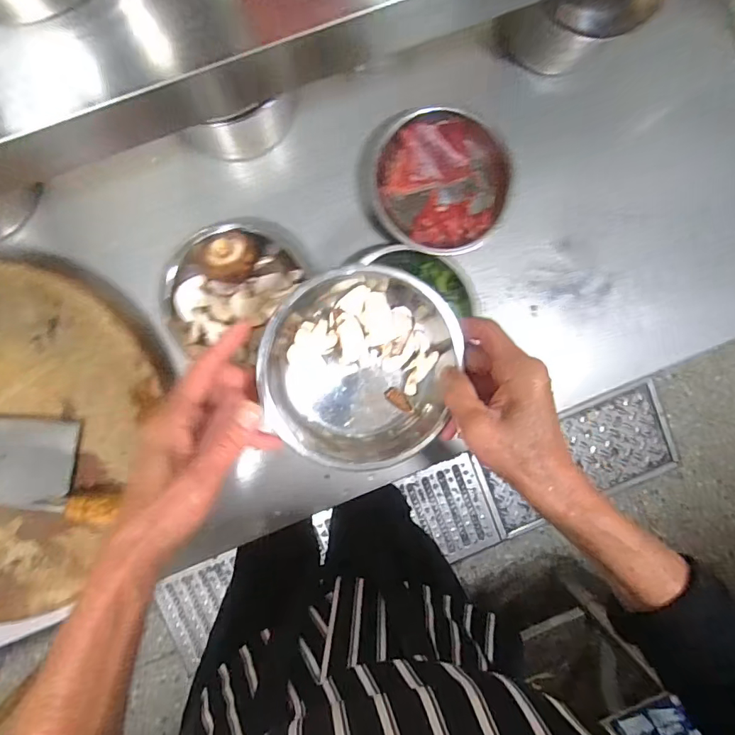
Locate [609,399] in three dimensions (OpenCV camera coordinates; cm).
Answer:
(70.7, 9.4, 134.4)

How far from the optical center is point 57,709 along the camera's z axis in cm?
26.7

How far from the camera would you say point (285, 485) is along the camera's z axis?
1.652ft

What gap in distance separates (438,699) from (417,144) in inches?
18.47

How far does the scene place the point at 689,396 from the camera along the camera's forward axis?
137.3 centimetres

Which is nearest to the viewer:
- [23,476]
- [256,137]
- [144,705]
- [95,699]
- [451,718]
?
[451,718]

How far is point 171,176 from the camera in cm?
48.1

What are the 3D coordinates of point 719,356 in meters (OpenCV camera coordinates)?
(1.042, -0.033, 1.362)

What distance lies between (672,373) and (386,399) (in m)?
1.304

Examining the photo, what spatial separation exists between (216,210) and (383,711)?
474 mm

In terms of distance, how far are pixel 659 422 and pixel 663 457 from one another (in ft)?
0.347

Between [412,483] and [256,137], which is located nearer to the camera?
[256,137]

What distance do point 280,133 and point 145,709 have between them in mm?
1482

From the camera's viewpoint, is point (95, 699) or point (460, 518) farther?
point (460, 518)

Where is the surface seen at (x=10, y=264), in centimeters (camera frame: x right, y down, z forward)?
(-33.1, -9.5, 42.7)

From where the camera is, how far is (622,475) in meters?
1.355

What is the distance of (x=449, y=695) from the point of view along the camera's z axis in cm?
26.2

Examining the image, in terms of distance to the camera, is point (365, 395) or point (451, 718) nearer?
point (451, 718)

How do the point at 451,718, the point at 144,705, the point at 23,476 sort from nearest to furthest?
the point at 451,718 → the point at 23,476 → the point at 144,705

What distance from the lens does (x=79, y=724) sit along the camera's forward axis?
272mm

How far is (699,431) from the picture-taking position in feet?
4.553

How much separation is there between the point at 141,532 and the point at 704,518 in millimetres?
1611

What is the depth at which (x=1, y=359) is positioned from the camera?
434mm
